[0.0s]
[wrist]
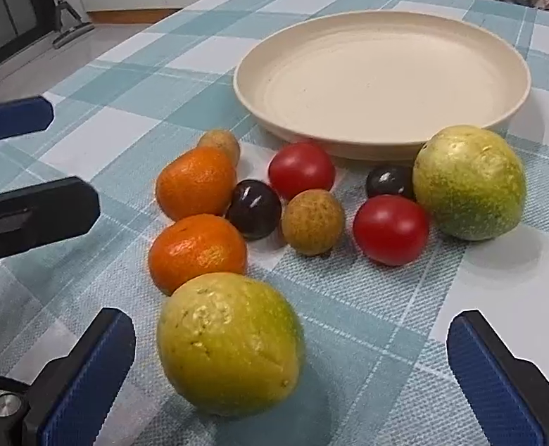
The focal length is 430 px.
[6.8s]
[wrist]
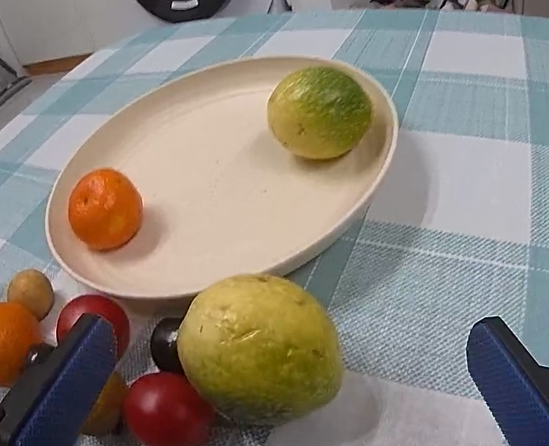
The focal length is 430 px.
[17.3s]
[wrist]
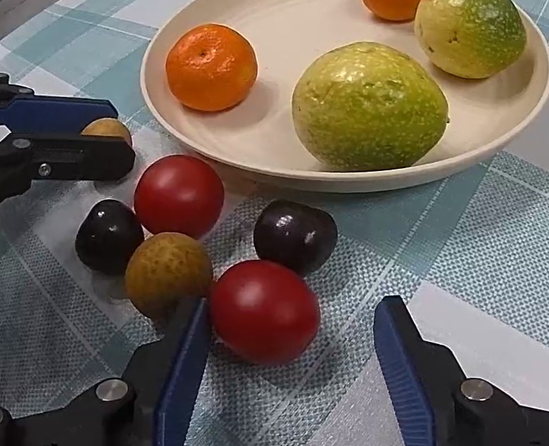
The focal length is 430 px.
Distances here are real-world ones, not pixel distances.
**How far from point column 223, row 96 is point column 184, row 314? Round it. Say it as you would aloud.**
Eleven centimetres.

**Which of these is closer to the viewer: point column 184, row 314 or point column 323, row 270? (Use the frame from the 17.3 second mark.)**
Point column 184, row 314.

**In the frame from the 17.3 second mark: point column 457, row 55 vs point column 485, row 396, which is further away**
Point column 457, row 55.

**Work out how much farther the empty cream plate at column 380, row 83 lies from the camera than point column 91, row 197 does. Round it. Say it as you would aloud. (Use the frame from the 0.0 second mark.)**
Fifteen centimetres.

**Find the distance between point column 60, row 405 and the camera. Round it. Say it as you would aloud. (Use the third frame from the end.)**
Seven centimetres.

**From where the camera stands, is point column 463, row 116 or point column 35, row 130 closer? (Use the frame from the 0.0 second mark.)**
Point column 35, row 130.

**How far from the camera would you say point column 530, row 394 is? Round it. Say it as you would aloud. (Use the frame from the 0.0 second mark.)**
Seven centimetres.

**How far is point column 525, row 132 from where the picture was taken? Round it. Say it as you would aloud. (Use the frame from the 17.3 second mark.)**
Sixteen centimetres.

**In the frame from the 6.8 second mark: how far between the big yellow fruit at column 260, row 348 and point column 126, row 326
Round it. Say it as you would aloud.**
Eight centimetres.

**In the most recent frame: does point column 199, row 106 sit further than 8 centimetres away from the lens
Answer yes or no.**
Yes.

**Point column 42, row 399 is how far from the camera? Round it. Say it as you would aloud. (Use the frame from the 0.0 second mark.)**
Seven centimetres.

